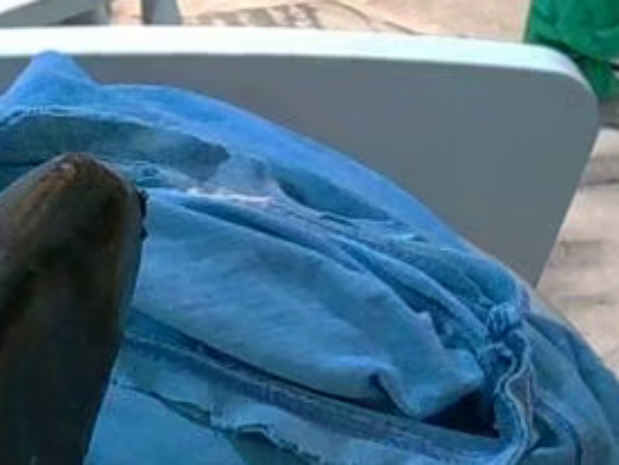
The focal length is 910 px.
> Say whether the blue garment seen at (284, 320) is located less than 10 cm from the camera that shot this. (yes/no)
No
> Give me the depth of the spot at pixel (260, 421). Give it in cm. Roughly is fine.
Approximately 21 cm.
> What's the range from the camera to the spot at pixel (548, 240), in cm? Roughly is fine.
It's about 47 cm away.
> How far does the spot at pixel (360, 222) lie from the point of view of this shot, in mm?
Somewhere near 244 mm.
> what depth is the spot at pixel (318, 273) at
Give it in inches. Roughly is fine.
The camera is 9 in from the spot at pixel (318, 273).
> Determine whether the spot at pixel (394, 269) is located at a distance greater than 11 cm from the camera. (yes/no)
Yes
